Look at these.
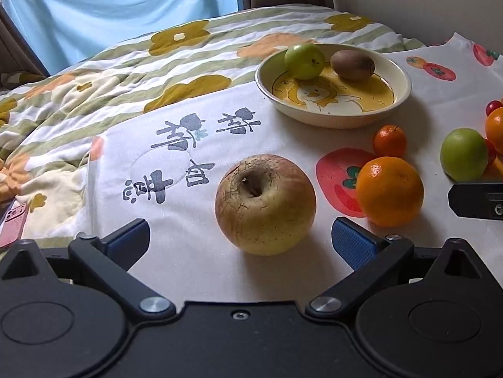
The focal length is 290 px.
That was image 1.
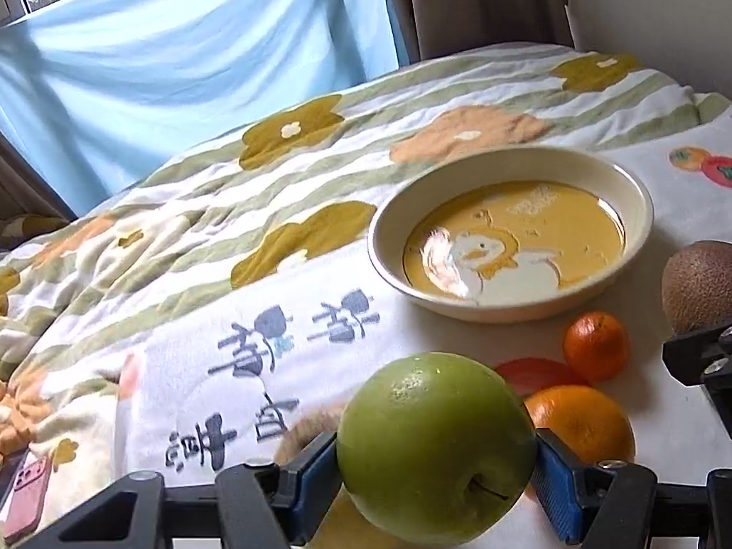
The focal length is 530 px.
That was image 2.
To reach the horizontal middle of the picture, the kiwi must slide left.
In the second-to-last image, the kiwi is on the right.
